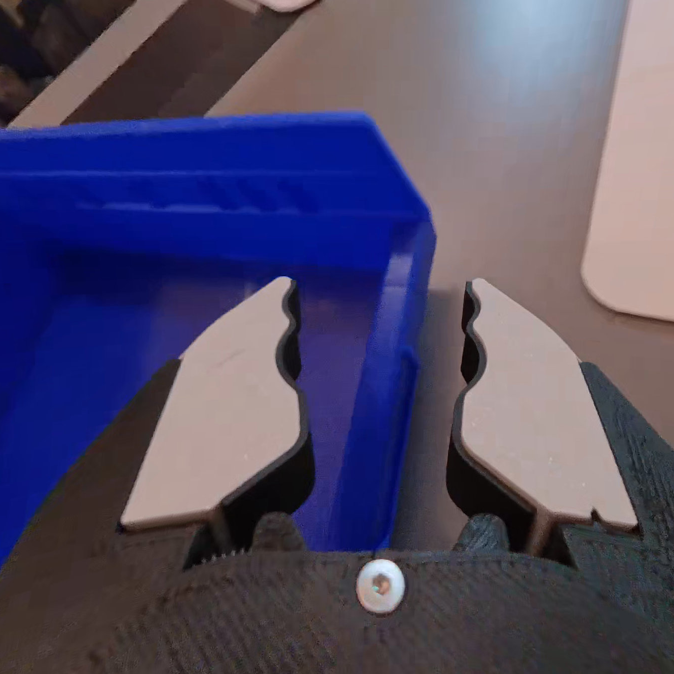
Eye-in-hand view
Query: In three-dimensional space, how far apart are the point at (518, 461) and the point at (142, 74)?
Result: 442 mm.
Query: Which is closer to the camera if you compare the point at (142, 74) and the point at (358, 281)?
Result: The point at (358, 281).
Query: Need depth of the point at (518, 461) from the camera.
Result: 68 mm.
